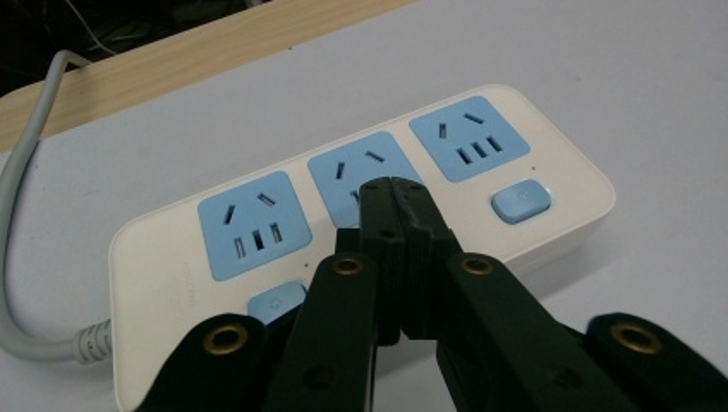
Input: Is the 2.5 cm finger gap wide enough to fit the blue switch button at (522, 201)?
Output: Yep
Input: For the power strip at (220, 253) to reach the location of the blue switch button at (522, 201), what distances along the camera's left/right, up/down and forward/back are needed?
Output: Right: 9.8 cm / up: 1.7 cm / back: 0.2 cm
